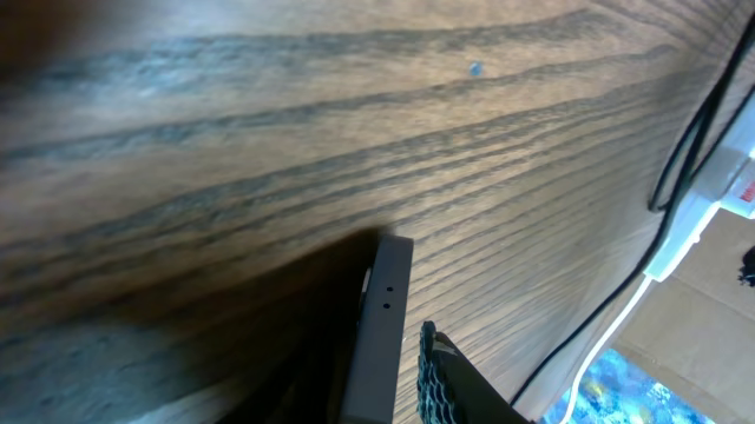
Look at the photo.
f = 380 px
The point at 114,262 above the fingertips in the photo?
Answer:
Yes.
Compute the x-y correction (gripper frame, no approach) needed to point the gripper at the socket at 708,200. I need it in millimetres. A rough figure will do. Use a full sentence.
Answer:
To center the socket at 708,200 on the tool axis, the gripper moves 318 mm to the right and 78 mm down.
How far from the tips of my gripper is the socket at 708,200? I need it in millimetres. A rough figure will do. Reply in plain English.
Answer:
Straight-line range from the fingertips to the socket at 708,200: 420 mm.
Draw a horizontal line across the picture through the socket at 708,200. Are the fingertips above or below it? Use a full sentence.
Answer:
In the picture, the fingertips are below the socket at 708,200.
